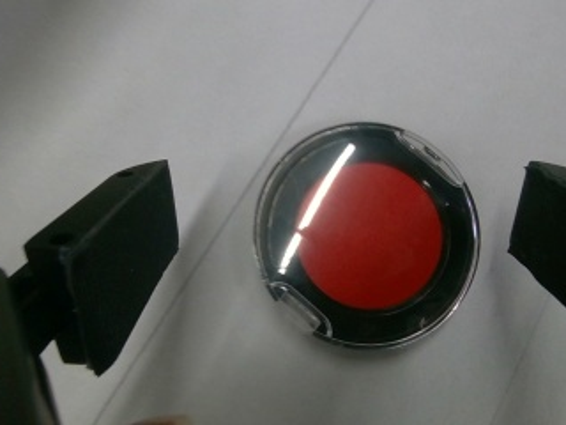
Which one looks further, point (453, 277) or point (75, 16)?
point (75, 16)

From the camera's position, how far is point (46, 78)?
126 mm

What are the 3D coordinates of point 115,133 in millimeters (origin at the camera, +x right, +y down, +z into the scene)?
(-50, -24, 122)

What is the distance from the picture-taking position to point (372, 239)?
0.343 ft

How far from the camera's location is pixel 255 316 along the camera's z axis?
0.11 metres

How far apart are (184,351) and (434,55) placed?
0.12m

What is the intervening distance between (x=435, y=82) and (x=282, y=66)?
5.0cm

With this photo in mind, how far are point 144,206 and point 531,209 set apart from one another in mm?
85

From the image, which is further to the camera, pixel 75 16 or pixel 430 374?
pixel 75 16

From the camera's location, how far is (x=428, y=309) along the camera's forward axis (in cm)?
10.0

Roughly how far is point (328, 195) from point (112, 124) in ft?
0.23

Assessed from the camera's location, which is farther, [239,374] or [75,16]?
[75,16]

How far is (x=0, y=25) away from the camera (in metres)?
0.13

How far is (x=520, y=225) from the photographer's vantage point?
0.282ft

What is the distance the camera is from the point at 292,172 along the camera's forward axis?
0.356ft

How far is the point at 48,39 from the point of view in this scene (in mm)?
128

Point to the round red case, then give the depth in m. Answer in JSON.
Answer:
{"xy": [367, 234], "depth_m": 0.105}

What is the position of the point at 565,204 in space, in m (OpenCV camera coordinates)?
(0.057, -0.002, 0.072)
